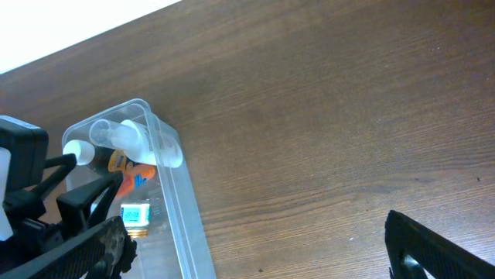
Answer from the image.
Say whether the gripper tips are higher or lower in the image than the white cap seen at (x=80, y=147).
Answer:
Lower.
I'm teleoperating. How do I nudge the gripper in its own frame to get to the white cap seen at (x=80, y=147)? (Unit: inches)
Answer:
Left by 8.1 inches, down by 2.6 inches, forward by 7.9 inches.
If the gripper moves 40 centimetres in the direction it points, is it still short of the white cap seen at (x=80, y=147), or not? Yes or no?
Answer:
No.
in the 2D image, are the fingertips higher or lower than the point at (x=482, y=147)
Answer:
Lower.
